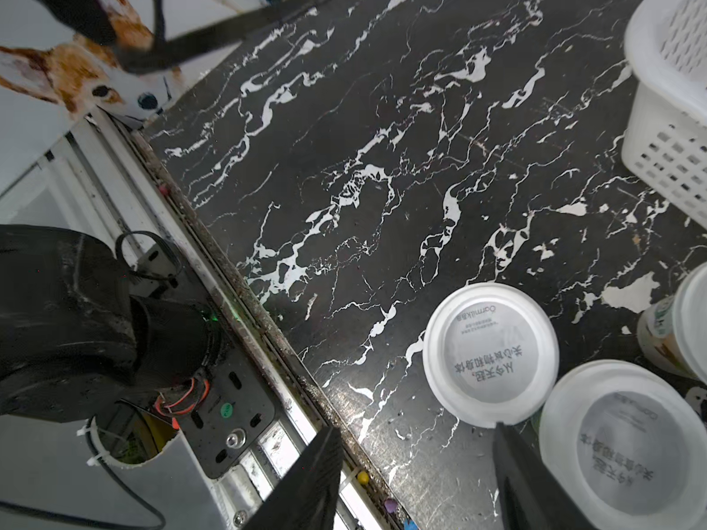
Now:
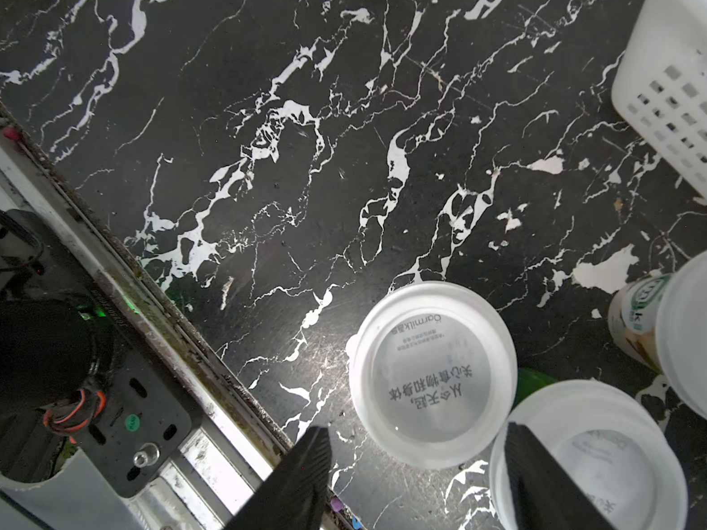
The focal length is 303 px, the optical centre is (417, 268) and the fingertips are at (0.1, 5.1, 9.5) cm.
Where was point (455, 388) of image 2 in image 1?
[508, 365]
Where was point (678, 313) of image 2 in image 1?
[687, 306]
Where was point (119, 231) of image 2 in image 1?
[234, 257]
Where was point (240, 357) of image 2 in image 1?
[317, 360]
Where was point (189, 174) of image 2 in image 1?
[291, 216]
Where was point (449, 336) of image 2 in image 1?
[502, 324]
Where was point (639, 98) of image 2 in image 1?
[642, 157]
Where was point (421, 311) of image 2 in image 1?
[481, 300]
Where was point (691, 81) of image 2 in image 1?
[677, 141]
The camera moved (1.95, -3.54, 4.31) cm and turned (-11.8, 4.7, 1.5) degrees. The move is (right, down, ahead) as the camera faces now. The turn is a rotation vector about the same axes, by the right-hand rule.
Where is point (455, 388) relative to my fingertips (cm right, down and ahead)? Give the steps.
Same point in image 1: (508, 365)
Lens distortion: small
Corrected for the turn = (508, 365) rotated by (11.8, -4.7, -1.5) degrees = (480, 296)
Shift in y = 296 - 388 = -92 px
Pixels from centre = 296 - 268 = 28 px
Depth = (focal length * move down - pixels from centre * move ahead) / shift = (303 * (-3.54) - 28 * 4.31) / (-92) = (-1072.62 - 120.68) / (-92) = -1193.3 / (-92) = 13.0 cm
Right of the camera: about 1.6 cm
Down from the camera: about 4.8 cm
Offset = (right, down, depth) - fingertips = (1.6, 4.8, 13.0) - (0.1, 5.1, 9.5) = (1.5, -0.3, 3.5) cm
Between the fingers? no
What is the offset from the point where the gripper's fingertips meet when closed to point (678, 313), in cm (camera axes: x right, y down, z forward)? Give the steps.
Same point in image 1: (687, 306)
Lens distortion: small
Corrected for the turn = (687, 306) rotated by (11.8, -4.7, -1.5) degrees = (645, 237)
Shift in y = 237 - 313 = -76 px
Pixels from centre = 237 - 268 = -31 px
Depth = (focal length * move down - pixels from centre * move ahead) / shift = (303 * (-3.54) - (-31) * 4.31) / (-76) = (-1072.62 - (-133.61)) / (-76) = -939.01 / (-76) = 12.4 cm
Right of the camera = (x - centre x) * depth / focal length = (678 - 417) * 12.4 / 303 = 10.7 cm
Down from the camera = (y - centre y) * depth / focal length = (313 - 268) * 12.4 / 303 = 1.8 cm
Offset = (right, down, depth) - fingertips = (10.7, 1.8, 12.4) - (0.1, 5.1, 9.5) = (10.6, -3.3, 2.9) cm
Between the fingers? no
